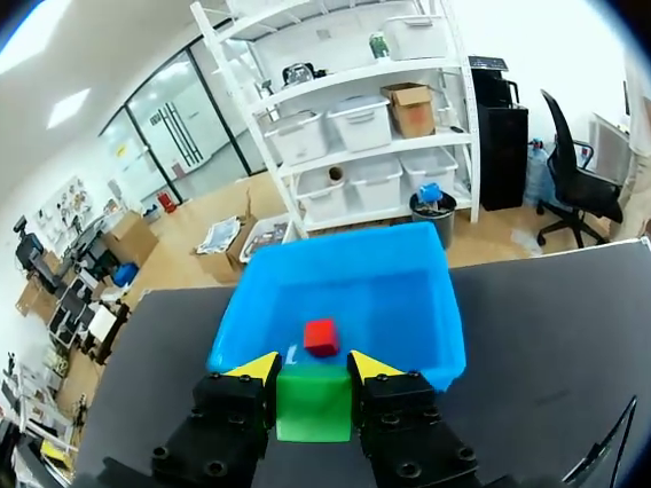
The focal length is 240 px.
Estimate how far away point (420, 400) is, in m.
0.069
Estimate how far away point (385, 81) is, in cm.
113.3
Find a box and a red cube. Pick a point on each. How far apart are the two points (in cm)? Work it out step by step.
Box: pixel (418, 298), depth ≈ 25.9 cm
Red cube: pixel (321, 335), depth ≈ 23.7 cm
Difference across the image ≈ 11.4 cm
Depth difference = 25.9 - 23.7 = 2.2 cm
Straight-line distance = sqrt(difference across the image^2 + depth difference^2) = sqrt(11.4^2 + 2.2^2) = 11.6 cm
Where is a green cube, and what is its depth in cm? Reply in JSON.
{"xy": [313, 401], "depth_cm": 9.0}
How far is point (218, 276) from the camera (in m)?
1.606
